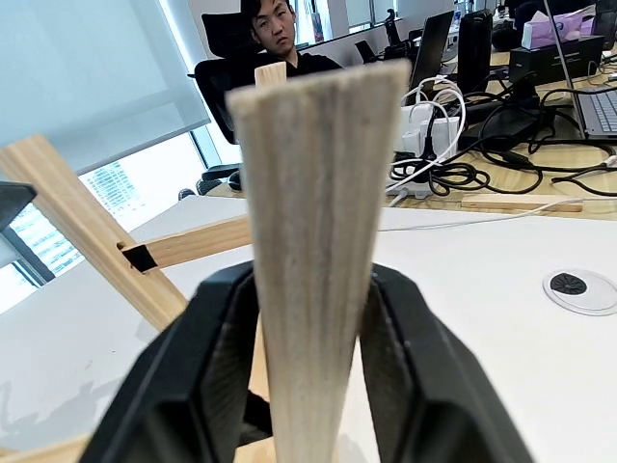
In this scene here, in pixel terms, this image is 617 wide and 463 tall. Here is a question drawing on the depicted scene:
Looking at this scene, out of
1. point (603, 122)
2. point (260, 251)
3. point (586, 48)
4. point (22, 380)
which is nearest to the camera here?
point (260, 251)

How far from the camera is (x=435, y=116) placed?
20.16 inches

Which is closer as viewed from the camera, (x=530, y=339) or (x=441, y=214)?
(x=530, y=339)

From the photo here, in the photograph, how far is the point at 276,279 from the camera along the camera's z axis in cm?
6.6

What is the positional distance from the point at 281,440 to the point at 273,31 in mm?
1411

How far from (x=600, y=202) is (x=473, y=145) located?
0.212 m

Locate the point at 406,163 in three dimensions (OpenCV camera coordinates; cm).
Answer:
(16.2, -13.9, 48.2)

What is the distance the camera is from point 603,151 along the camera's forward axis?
45.3 cm

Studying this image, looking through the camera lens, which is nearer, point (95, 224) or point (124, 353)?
point (95, 224)

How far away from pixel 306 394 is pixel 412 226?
1.170 feet

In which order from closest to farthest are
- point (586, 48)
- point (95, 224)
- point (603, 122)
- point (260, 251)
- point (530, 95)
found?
point (260, 251), point (95, 224), point (603, 122), point (530, 95), point (586, 48)

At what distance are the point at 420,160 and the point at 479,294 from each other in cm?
25.5

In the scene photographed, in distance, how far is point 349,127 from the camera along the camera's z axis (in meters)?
0.050

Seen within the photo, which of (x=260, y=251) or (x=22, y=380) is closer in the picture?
(x=260, y=251)

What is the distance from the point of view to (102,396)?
0.989 ft

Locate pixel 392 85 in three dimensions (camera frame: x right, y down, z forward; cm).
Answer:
(1.4, -2.7, 4.8)

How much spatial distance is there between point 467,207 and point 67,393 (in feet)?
1.791

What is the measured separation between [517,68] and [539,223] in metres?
0.812

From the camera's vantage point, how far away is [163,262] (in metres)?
0.204

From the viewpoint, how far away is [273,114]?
0.157 ft

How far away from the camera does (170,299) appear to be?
213mm

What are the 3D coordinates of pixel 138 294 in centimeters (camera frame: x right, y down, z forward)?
(-11.2, 3.1, 19.3)

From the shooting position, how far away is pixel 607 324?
0.233m
